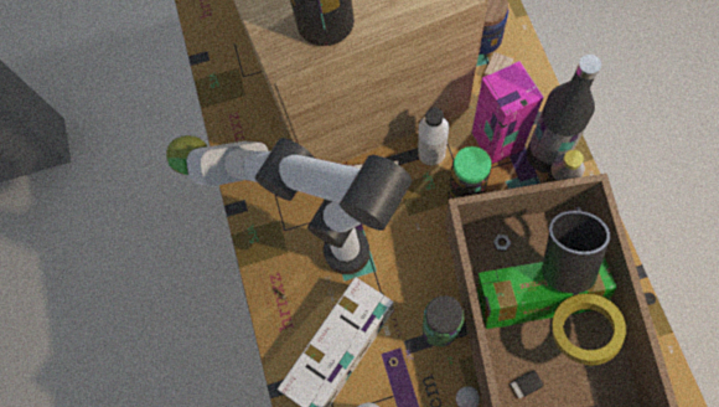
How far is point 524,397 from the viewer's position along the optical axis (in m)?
1.01

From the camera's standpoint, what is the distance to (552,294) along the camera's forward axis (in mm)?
980

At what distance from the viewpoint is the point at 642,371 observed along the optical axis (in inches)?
37.87

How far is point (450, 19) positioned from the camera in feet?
2.97

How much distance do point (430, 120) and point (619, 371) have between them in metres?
0.51

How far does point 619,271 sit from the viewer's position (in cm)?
99.4

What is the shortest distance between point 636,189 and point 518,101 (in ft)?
3.58

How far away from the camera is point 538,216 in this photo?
1115 mm

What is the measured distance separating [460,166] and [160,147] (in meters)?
1.32

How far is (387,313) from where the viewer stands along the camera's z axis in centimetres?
103.2

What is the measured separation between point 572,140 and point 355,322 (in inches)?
17.99

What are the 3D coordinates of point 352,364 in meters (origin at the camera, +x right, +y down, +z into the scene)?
(-0.010, 0.253, 1.001)

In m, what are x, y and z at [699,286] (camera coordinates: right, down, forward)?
(0.980, 0.237, 1.779)

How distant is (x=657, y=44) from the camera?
2.06m

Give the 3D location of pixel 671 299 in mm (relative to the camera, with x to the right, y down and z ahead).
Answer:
(892, 275, 1772)

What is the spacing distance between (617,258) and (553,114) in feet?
0.82

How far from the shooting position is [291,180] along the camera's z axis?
84.5 centimetres
